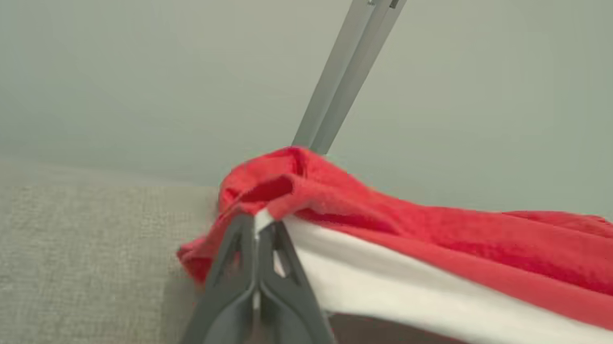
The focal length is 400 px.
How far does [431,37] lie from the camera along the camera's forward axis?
53.6cm

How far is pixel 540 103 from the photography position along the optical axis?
0.63m

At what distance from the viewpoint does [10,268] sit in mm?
159

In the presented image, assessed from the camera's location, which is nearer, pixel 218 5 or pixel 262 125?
pixel 218 5

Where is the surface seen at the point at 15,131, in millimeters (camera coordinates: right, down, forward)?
(-374, -56, 462)

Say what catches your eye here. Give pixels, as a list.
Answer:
- garment [453, 250]

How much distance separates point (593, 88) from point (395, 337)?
58.2cm

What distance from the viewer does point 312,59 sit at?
1.657ft

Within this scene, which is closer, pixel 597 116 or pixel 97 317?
pixel 97 317

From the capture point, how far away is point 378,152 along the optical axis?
2.042ft

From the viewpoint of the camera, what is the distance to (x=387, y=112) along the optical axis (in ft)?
1.93

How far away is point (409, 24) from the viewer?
1.704ft

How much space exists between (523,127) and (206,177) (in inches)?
18.91

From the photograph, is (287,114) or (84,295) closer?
(84,295)

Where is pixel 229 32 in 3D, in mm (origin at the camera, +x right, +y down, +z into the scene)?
(-89, -162, 462)

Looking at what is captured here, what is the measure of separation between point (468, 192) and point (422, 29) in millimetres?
305

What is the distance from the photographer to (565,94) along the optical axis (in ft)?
2.06

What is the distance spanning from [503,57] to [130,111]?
0.49 m
